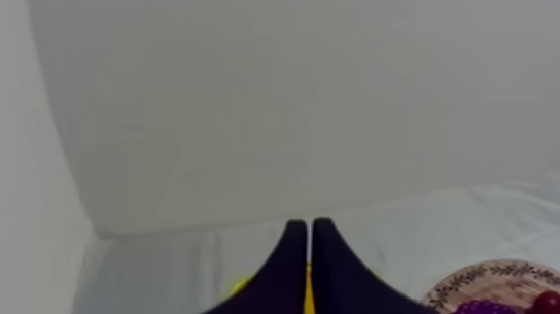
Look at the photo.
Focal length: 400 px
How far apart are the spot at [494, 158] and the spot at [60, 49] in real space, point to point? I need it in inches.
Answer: approximately 35.1 in
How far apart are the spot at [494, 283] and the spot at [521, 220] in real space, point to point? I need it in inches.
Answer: approximately 7.8 in
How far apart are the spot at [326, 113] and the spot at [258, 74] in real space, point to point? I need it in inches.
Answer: approximately 5.5 in
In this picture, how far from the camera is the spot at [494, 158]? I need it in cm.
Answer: approximately 78.2 cm
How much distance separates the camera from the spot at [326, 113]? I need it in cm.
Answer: approximately 70.1 cm
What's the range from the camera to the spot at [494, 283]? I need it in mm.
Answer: approximately 553 mm
